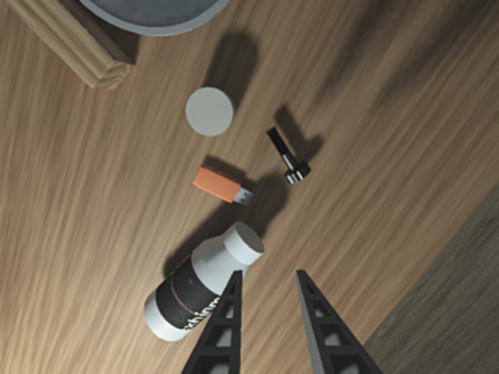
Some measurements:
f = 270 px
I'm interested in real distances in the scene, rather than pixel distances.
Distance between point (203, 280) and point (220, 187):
67mm
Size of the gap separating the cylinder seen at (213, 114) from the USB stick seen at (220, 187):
25mm
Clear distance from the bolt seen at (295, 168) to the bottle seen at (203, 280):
46mm
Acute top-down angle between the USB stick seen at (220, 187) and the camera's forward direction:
64°
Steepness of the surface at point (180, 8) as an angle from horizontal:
0°
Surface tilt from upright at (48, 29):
90°
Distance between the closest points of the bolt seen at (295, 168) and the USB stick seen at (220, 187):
26mm
